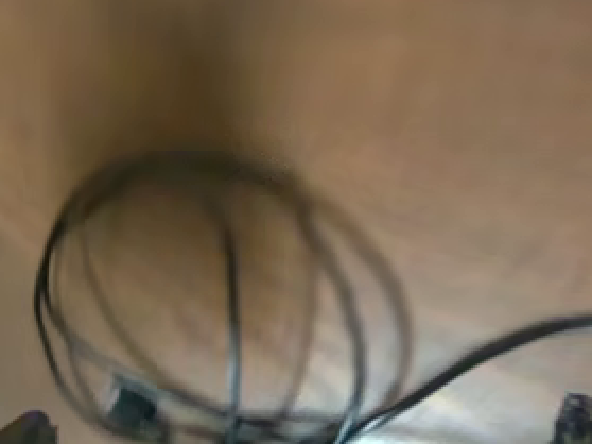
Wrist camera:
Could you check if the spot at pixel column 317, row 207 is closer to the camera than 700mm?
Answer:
Yep.
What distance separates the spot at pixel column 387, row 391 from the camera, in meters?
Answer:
I'd say 0.302m.
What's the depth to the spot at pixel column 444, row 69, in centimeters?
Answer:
29.2cm or so.
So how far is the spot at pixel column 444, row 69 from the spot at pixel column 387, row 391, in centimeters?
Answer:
~14.1cm
